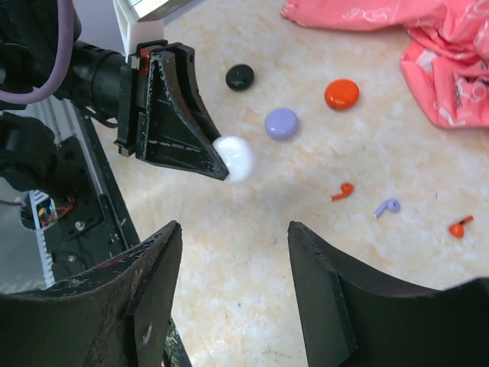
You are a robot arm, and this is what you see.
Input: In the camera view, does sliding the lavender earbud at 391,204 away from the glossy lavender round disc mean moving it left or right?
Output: Right
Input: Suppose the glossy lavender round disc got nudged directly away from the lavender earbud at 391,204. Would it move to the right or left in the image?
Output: Left
